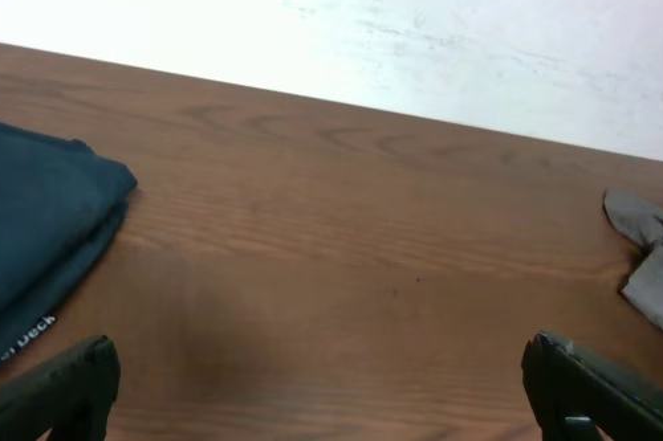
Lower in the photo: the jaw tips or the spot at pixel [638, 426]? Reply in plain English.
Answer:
In the photo, the spot at pixel [638, 426] appears lower than the jaw tips.
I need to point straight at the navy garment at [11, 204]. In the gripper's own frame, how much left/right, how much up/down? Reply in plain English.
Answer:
You'd move 240 mm left and 73 mm down.
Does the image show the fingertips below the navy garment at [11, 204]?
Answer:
Yes.
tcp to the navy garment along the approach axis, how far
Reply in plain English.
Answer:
Estimated 223 mm.
